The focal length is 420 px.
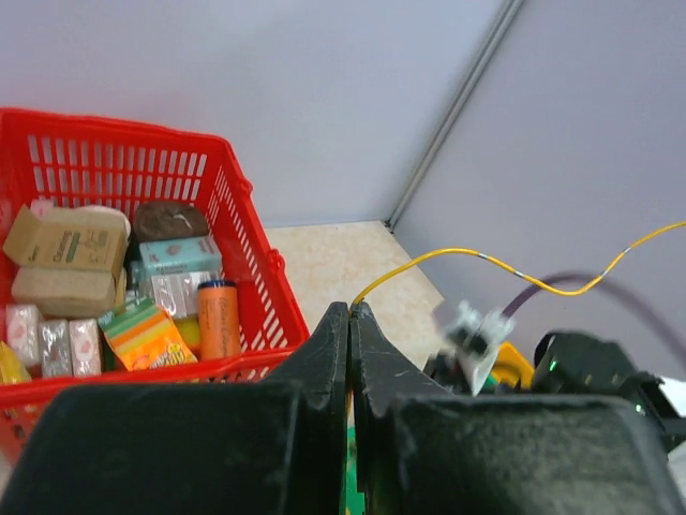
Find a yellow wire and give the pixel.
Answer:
(461,251)

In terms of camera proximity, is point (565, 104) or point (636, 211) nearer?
point (636, 211)

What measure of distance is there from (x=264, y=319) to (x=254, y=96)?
422 millimetres

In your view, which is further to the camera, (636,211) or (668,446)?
(636,211)

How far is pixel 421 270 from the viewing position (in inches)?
43.12

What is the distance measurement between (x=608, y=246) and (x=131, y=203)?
0.887 m

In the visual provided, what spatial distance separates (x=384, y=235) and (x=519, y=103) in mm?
456

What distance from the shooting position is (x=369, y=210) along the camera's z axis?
3.803 ft

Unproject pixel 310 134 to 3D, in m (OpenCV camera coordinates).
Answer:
(-0.079, -0.256, 0.868)

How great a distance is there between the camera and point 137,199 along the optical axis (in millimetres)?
714

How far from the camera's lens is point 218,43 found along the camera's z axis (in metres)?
0.649

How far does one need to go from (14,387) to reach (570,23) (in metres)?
1.028

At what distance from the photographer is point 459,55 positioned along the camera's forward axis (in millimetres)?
927

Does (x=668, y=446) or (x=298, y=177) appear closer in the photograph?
(x=668, y=446)

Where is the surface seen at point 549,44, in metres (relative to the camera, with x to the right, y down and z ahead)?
(0.414, -0.440, 0.853)

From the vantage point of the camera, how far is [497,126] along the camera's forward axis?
96.1 cm

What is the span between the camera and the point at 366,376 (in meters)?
0.083

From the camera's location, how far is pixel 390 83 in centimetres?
88.3
